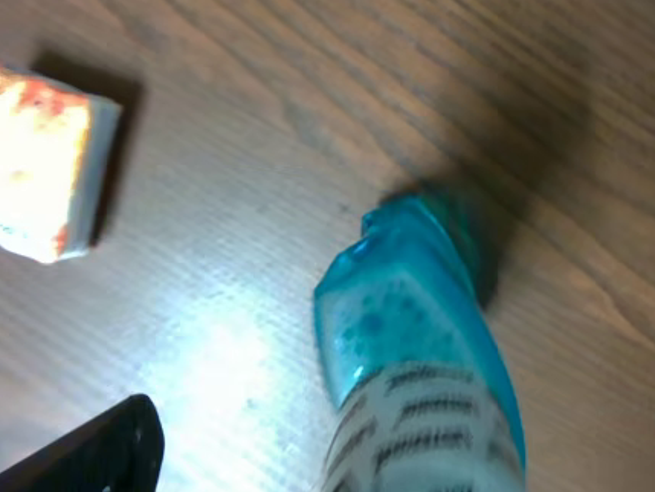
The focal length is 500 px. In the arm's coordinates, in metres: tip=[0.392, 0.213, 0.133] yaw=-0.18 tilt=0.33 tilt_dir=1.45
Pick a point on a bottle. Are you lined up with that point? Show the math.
Bottle: at (425, 460)
Spot straight below the gripper: (403, 287)
Error right in the image ≈ 0.006 m
Error up in the image ≈ 0.008 m, after correcting for the viewing angle (in raw pixels, the point is below the landing spot)
Image right, in the arm's axes = (cos(yaw), sin(yaw)) = (cos(-0.18), sin(-0.18)) = (0.984, -0.179)
Image up, in the arm's axes = (-sin(yaw), cos(yaw)) = (0.179, 0.984)
Move = error right × image right + error up × image up = 0.006 × (0.984, -0.179) + 0.008 × (0.179, 0.984) = (0.007, 0.007) m
New position = tip + move = (0.392, 0.213) + (0.007, 0.007) = (0.399, 0.220) m
Distance to move = √(0.007² + 0.007²) = 0.010 m
Lined up (within 0.02 m)? 0.010 < 0.02, so yes
